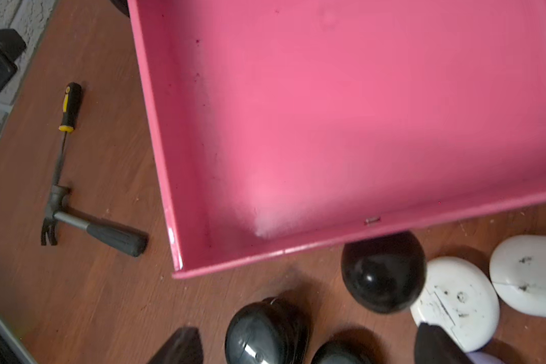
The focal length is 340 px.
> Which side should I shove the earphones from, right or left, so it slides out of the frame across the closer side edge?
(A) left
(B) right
(A) left
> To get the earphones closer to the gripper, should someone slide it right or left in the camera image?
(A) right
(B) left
(B) left
